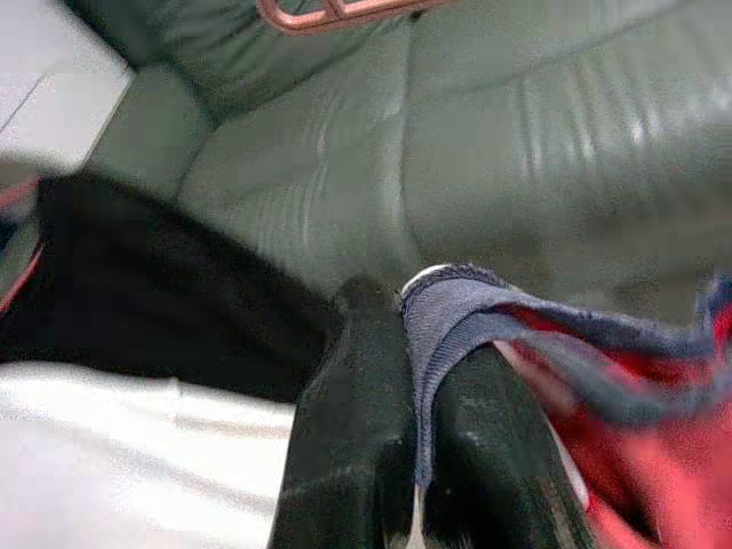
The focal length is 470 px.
<question>From where this photo was taken, how far away is point [378, 358]? Reply in plain English.</question>
<answer>The depth of point [378, 358] is 64 mm.</answer>
<question>For this image, determine the depth of point [408, 100]. Reply in plain English.</question>
<answer>Point [408, 100] appears at a camera distance of 721 mm.</answer>
<question>How much distance separates the camera from point [464, 104]? Reply in plain English.</question>
<answer>In camera coordinates, point [464, 104] has a depth of 635 mm.</answer>
<question>How far off is point [359, 359] from whoever took this picture? Reply in plain English.</question>
<answer>The image puts point [359, 359] at a depth of 64 mm.</answer>
<question>is point [690, 216] more distant from the lens than point [419, 69]</question>
<answer>No.</answer>
<question>What depth does the camera see point [713, 94] at? Reply in plain English.</question>
<answer>The range from the camera to point [713, 94] is 439 mm.</answer>
